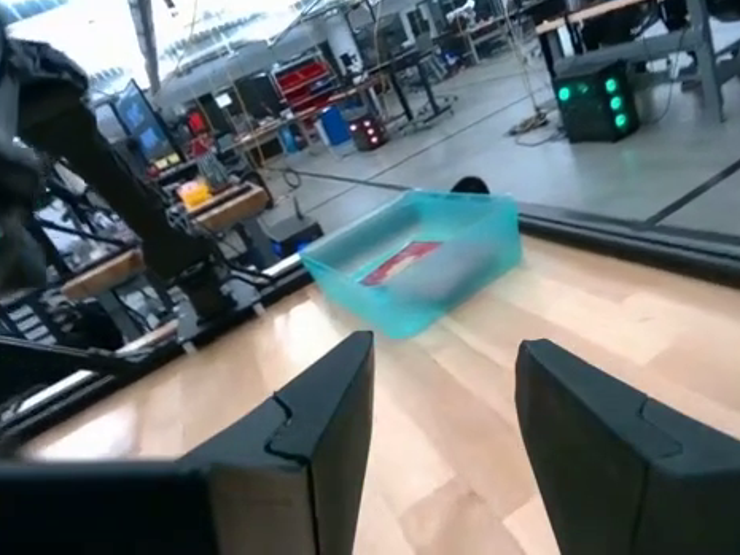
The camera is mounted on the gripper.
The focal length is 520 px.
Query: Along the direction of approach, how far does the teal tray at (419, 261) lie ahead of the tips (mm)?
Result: The teal tray at (419, 261): 365 mm.
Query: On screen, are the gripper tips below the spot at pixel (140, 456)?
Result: No.
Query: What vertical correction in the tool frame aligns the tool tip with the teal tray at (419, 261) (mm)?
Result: It's 114 mm down.
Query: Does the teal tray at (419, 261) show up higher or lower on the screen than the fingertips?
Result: The teal tray at (419, 261) is higher in the image.
